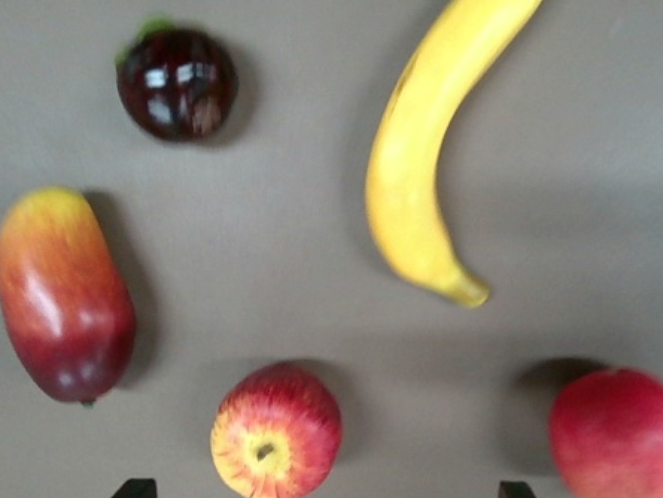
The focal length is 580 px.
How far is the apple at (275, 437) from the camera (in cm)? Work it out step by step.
Physical size ~ 7.3 cm
Opposite edges: (227, 486), (325, 388)
Apparent size = sqrt((325 - 227)**2 + (486 - 388)**2) = 139 px
Distance from the camera = focal length * physical size / apparent size = 580 * 7.3 / 139 = 30.5 cm
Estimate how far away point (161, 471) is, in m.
0.377
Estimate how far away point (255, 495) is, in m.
0.308
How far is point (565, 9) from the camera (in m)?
0.313
